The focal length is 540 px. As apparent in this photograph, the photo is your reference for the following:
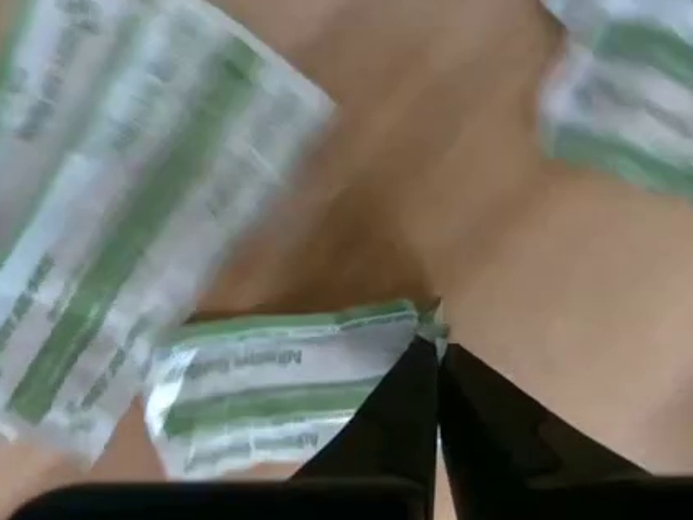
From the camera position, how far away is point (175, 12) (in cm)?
9.5

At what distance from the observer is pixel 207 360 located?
0.110 m

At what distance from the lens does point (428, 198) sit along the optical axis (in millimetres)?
104

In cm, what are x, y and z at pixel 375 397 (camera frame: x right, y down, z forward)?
(0.4, 2.0, 7.9)

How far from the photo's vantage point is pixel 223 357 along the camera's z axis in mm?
110

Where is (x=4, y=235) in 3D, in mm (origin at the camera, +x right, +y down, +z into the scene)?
(-64, -5, 106)

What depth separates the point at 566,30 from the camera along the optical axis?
9.3 cm

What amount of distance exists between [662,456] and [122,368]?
12.1 cm

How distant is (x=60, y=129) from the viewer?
3.98 inches

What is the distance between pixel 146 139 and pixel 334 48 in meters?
0.038

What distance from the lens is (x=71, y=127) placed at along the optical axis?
0.101 metres

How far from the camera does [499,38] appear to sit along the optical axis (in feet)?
0.313

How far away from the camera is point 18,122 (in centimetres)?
10.0

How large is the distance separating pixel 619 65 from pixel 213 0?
0.073m

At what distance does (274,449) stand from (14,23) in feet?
0.302

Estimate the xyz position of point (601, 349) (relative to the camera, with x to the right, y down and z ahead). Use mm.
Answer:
(55, 19, 111)

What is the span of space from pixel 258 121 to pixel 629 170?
0.071 meters

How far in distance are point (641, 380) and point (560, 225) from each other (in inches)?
1.63
